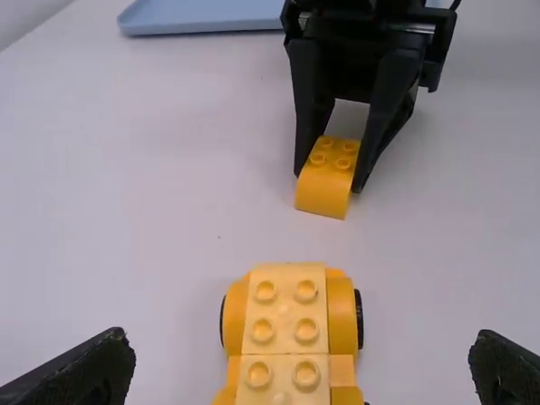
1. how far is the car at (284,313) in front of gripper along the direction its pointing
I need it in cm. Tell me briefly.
Still 3.7 centimetres.
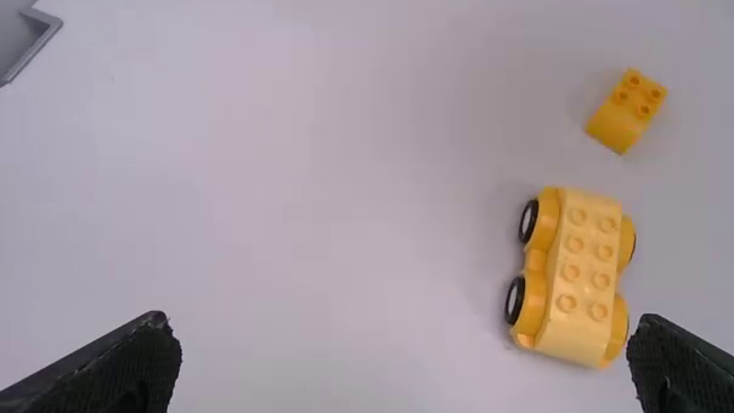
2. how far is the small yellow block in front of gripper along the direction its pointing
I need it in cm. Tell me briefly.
Still 22.5 centimetres.
